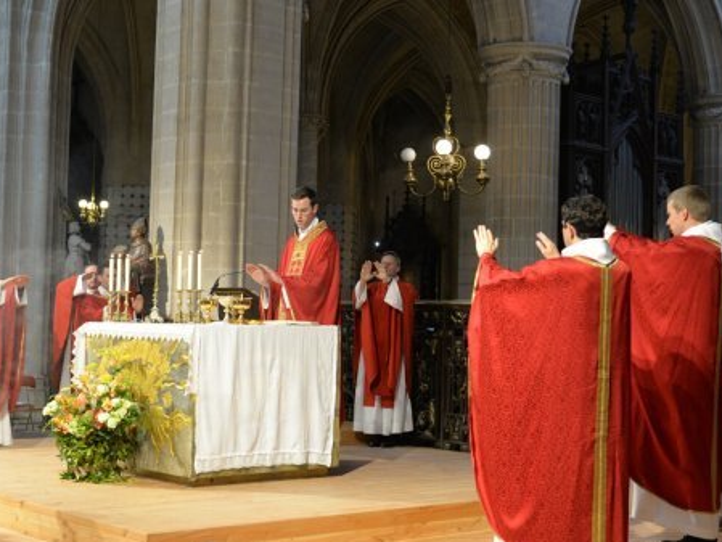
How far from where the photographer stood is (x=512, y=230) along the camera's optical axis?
1507cm

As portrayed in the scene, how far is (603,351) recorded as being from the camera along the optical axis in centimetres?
539

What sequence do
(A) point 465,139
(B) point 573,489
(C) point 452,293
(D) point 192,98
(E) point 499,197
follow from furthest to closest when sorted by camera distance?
(C) point 452,293 → (A) point 465,139 → (E) point 499,197 → (D) point 192,98 → (B) point 573,489

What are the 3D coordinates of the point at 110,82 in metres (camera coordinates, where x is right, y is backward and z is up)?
(-4.58, -21.74, 3.43)

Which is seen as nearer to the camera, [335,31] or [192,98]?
[192,98]

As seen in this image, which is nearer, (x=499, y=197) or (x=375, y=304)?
(x=375, y=304)

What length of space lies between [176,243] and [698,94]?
1077 cm

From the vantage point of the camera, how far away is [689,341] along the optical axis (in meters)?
6.45

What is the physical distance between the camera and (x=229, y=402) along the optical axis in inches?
290

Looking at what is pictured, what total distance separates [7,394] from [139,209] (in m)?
11.4

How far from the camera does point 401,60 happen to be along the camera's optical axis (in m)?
26.7

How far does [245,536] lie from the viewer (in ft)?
19.8

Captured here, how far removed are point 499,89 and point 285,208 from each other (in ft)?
19.4

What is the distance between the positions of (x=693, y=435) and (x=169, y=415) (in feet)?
10.3

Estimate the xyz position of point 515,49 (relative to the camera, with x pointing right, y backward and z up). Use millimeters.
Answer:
(1952, -15122, 2807)

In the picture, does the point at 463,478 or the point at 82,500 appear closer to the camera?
the point at 82,500

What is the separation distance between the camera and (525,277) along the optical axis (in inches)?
217

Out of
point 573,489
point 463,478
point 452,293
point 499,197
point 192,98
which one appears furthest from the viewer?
point 452,293

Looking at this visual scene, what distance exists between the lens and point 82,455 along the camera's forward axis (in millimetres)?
7331

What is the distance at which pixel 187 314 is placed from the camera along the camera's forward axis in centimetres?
809

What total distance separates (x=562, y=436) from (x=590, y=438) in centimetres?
13

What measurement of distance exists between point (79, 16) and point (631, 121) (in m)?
7.75

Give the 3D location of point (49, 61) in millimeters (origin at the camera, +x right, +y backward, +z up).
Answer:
(-3809, -14540, 2553)
